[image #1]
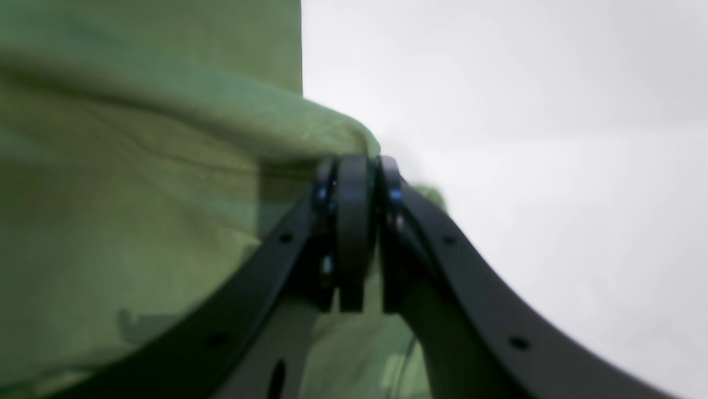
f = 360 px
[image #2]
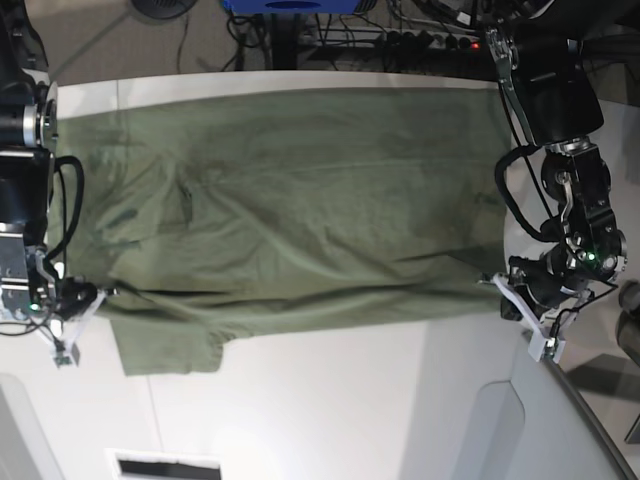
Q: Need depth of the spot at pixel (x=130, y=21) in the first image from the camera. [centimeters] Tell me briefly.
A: That's 14.0cm.
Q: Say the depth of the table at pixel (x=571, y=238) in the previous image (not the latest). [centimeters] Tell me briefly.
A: It's about 19.3cm away.
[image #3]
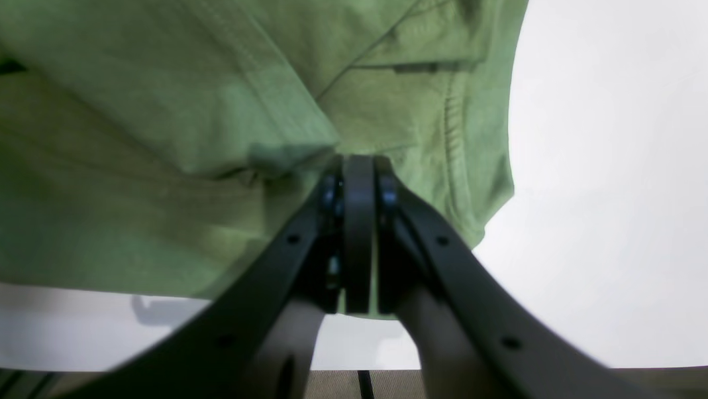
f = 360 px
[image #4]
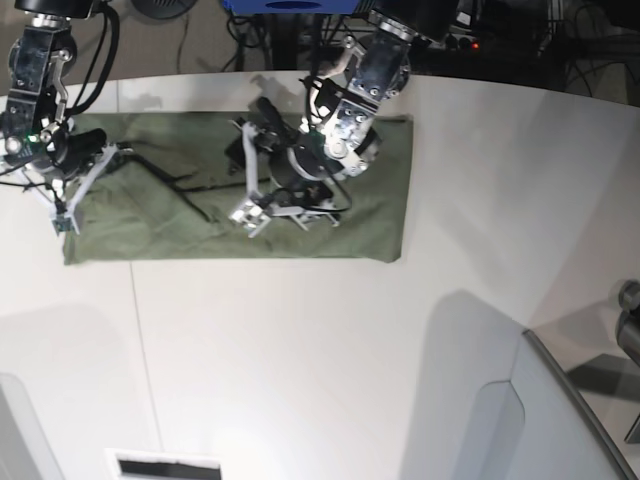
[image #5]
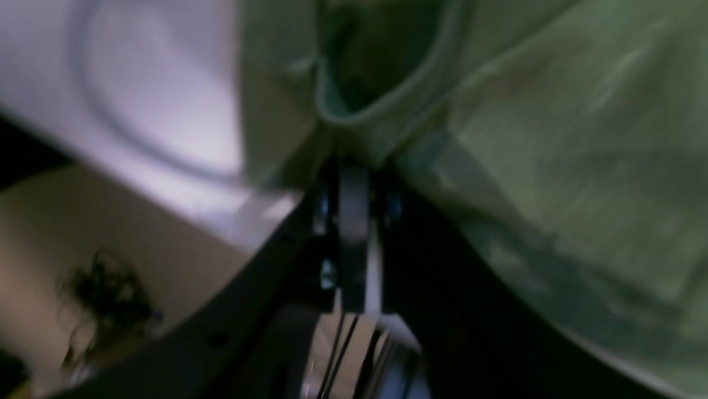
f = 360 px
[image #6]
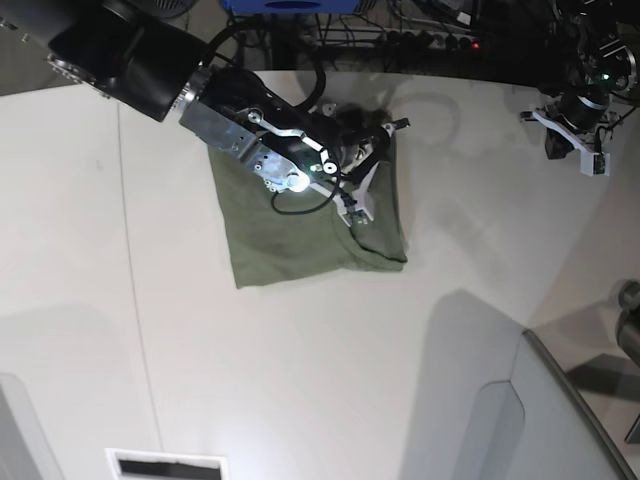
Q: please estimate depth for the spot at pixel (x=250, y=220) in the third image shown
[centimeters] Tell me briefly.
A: The camera is 14.9cm from the spot at pixel (x=250, y=220) in the third image shown.
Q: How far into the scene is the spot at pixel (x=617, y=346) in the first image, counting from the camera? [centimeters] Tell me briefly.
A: About 20.9cm.
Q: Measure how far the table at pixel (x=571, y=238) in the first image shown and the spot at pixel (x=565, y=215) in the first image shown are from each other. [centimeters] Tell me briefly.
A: Close to 1.4cm.
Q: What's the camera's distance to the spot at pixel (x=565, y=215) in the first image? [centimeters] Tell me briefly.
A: Around 19.0cm.
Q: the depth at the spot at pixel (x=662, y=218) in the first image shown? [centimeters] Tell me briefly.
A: Close to 20.0cm.
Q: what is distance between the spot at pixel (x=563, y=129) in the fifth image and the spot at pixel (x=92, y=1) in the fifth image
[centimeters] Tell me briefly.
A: About 17.6cm, straight-line.
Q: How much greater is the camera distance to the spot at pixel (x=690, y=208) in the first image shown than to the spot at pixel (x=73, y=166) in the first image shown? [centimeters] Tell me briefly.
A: The spot at pixel (x=690, y=208) in the first image shown is 6.0cm farther back.
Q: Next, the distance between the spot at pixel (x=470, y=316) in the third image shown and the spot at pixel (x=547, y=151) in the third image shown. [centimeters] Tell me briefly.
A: Somewhere around 13.8cm.
